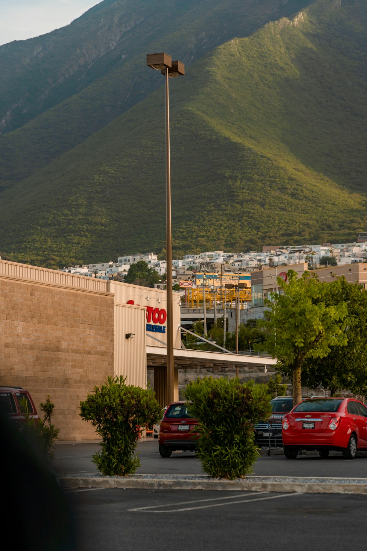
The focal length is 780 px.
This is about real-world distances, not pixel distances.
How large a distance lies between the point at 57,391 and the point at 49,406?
513cm

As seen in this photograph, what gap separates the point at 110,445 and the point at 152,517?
4148mm

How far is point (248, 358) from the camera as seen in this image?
1833 inches

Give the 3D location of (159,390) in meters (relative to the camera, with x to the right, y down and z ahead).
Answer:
(-1.38, 6.49, 44.38)

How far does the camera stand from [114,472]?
12.6 m

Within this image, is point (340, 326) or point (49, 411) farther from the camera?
point (340, 326)

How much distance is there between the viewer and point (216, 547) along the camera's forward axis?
6910 mm

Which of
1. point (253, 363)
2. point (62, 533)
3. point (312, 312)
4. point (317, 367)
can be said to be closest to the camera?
point (62, 533)

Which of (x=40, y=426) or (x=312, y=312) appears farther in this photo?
(x=312, y=312)

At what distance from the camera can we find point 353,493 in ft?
35.7

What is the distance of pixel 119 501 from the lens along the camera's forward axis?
33.0 ft

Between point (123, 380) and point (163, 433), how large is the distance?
24.2ft

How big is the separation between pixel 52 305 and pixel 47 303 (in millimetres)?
293

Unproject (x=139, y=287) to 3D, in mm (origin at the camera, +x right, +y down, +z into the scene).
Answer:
(-2225, 586, 39781)

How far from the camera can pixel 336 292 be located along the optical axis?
35.7 meters

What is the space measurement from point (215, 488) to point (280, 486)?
3.21 ft

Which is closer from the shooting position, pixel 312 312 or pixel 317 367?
pixel 312 312

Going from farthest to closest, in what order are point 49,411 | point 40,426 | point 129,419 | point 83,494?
point 49,411 > point 129,419 > point 83,494 > point 40,426

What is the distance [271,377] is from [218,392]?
47.4 m

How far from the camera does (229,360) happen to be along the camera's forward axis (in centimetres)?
4403

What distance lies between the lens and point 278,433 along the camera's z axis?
72.3 ft

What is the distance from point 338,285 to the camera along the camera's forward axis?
32.9 meters

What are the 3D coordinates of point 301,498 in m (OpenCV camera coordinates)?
(1.56, 2.95, 10.39)
